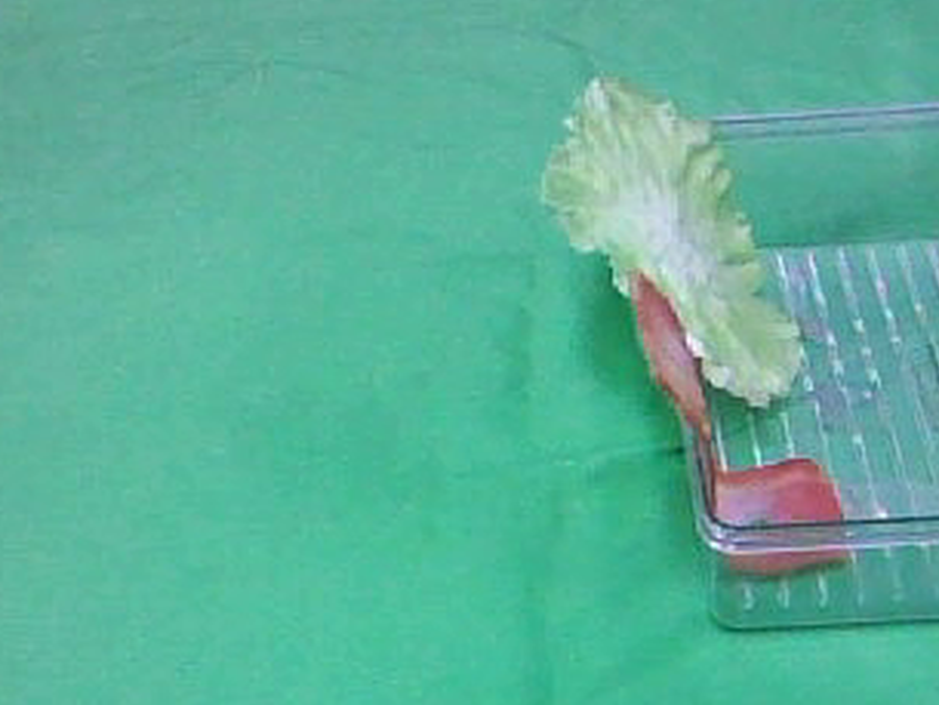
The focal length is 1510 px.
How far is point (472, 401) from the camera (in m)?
0.51
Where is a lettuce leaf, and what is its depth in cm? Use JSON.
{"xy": [638, 180], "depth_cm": 47.6}
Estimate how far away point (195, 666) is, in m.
0.44
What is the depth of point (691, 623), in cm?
44.4
